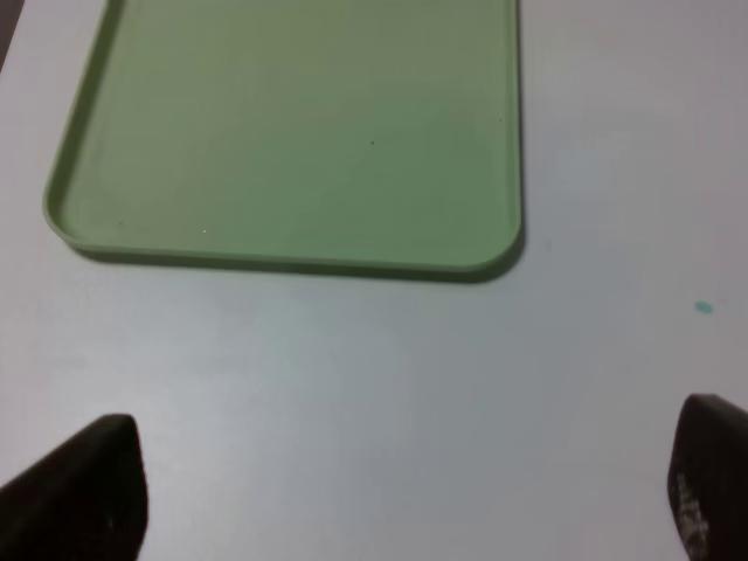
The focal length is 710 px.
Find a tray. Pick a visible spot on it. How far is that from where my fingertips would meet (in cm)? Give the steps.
Where the fingertips would meet: at (399, 457), depth ≈ 12.4 cm
Tray: at (289, 134), depth ≈ 41.5 cm
Ahead = object depth - fingertip depth = 41.5 - 12.4 = 29.1 cm
Right of the fingertips ≈ -5.6 cm
Down from the fingertips ≈ -11.8 cm
Distance = √(ahead² + right² + down²) = √(29.1² + (-5.6)² + (-11.8)²) = 31.9 cm
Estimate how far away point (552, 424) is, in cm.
33.9
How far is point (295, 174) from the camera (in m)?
0.403
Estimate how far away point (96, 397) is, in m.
0.351
